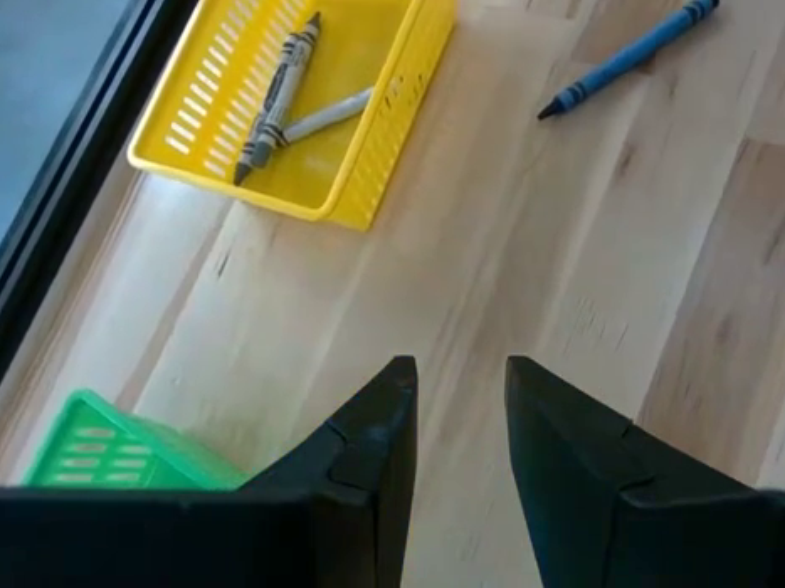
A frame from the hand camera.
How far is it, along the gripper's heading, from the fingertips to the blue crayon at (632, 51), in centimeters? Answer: 16.7 cm
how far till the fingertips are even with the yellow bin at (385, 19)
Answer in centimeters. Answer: 22.5 cm
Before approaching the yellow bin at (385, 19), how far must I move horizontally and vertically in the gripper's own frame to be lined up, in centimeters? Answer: 2.8 cm to the left and 9.3 cm up
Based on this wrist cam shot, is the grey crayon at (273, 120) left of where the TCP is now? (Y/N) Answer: Y
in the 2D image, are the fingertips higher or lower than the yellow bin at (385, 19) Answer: lower
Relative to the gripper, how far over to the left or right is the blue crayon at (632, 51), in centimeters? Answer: 8.5 cm to the right
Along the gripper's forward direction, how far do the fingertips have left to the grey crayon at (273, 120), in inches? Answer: 7.7 in
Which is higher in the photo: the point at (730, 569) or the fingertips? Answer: the fingertips
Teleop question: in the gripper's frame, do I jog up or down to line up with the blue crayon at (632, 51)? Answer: up
